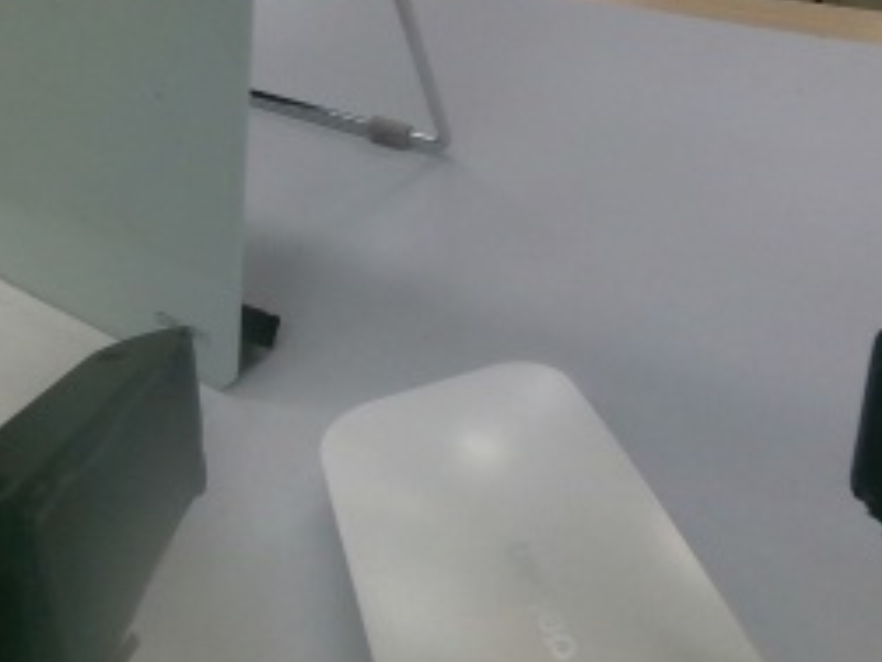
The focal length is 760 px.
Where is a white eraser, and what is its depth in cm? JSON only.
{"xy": [540, 576], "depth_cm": 15.7}
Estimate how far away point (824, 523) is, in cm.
17.3
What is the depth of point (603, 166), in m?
0.299
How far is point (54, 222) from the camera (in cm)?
23.5
